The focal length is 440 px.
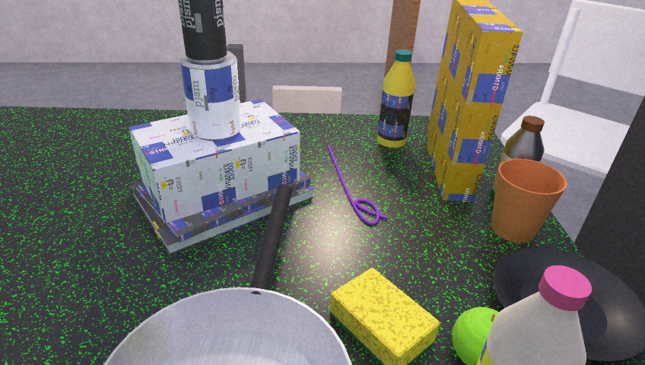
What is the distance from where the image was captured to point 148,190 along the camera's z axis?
0.66 metres

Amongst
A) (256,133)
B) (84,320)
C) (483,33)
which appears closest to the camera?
(84,320)

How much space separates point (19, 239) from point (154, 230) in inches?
7.10

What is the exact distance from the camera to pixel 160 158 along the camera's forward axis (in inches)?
22.98

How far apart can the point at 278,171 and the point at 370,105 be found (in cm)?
220.0

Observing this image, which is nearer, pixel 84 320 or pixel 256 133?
pixel 84 320

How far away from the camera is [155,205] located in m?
0.64

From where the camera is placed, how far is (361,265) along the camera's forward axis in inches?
23.69

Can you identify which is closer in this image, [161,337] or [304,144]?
[161,337]

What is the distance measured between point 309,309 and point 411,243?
0.724ft

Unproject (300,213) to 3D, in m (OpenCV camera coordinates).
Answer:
(-0.034, 0.048, 0.690)

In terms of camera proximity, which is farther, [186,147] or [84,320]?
[186,147]

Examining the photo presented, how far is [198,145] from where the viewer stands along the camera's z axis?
61.5 centimetres

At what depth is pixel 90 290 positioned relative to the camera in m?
0.55

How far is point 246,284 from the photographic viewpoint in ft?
1.86

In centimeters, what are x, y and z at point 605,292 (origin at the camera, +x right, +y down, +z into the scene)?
(35.8, 13.9, 56.3)

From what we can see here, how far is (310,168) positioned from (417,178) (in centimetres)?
19.0

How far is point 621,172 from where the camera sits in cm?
106.0

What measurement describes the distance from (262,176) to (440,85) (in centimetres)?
36.8

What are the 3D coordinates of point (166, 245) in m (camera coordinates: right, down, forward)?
(-0.216, 0.088, 0.615)

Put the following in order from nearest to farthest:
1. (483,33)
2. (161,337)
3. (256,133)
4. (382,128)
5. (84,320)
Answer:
1. (161,337)
2. (84,320)
3. (483,33)
4. (256,133)
5. (382,128)

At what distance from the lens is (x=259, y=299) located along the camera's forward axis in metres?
0.50

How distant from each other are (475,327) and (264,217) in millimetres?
346
